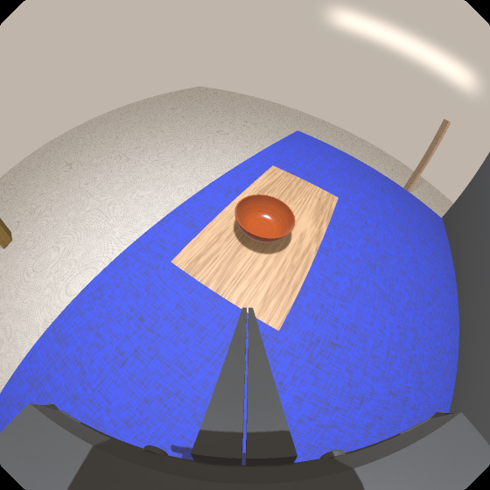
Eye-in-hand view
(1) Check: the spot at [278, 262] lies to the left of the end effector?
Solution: No.
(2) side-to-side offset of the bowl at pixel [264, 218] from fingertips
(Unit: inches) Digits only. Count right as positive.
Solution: 1.4
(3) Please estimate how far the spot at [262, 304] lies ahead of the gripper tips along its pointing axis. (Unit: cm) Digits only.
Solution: 20.9
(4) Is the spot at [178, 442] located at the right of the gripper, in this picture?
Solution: No.
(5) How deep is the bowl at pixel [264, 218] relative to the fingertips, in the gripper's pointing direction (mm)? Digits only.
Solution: 357
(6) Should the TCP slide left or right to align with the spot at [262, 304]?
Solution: right
